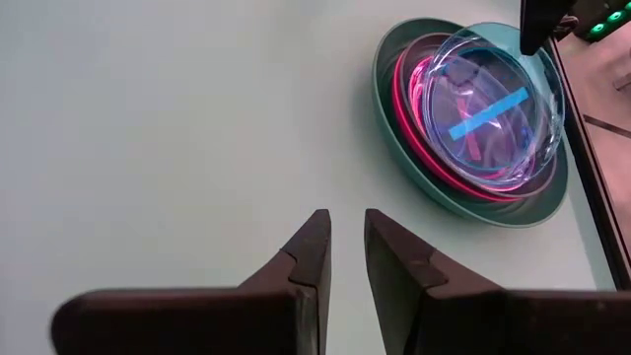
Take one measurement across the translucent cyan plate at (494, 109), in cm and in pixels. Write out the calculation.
Physical size ≈ 16.2 cm
Edge pixels: (433, 57), (553, 154)
Size in the image = √((553 - 433)² + (154 - 57)²) = 154 px
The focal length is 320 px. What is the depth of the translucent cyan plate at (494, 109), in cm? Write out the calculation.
Depth = focal length × physical size / size in the image = 320 × 16.2 / 154 = 33.7 cm
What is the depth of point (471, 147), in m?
0.322
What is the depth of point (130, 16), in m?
0.288
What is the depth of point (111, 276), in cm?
20.6
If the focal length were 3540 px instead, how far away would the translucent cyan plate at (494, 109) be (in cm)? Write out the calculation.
Depth = focal length × physical size / size in the image = 3540 × 16.2 / 154 = 372.4 cm
